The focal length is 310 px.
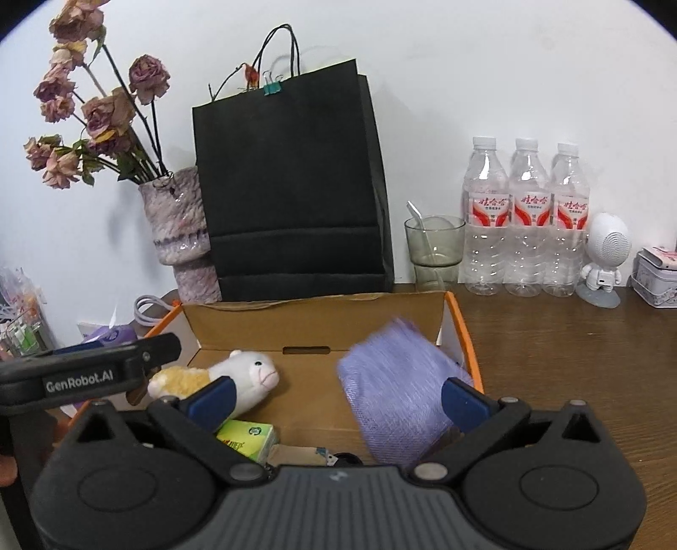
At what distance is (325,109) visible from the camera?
0.309m

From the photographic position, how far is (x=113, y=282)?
0.746 meters

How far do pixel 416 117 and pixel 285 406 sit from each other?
0.407 m

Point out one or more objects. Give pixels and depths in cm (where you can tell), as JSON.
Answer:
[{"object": "glass", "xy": [434, 250]}, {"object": "purple woven pouch", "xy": [398, 394]}, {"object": "tin", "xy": [658, 277]}, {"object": "green packet", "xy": [246, 438], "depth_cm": 23.7}]

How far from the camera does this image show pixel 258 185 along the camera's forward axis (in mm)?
381

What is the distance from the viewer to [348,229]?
0.370 m

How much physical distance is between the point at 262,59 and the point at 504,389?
56.2 centimetres

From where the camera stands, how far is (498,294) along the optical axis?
42.6 cm

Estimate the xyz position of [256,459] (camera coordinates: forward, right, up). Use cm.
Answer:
(21.8, -6.5, -12.0)

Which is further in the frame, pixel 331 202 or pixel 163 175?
pixel 163 175

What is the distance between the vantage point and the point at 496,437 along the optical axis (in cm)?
6.7

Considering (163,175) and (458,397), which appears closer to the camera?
(458,397)

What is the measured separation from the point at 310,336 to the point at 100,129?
40.5 centimetres

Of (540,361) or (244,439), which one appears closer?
(244,439)

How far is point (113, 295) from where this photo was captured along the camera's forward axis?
77.6 cm

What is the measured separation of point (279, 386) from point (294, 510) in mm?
288

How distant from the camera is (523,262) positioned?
0.397 meters

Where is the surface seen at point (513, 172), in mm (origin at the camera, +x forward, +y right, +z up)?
(354, 235, 180)
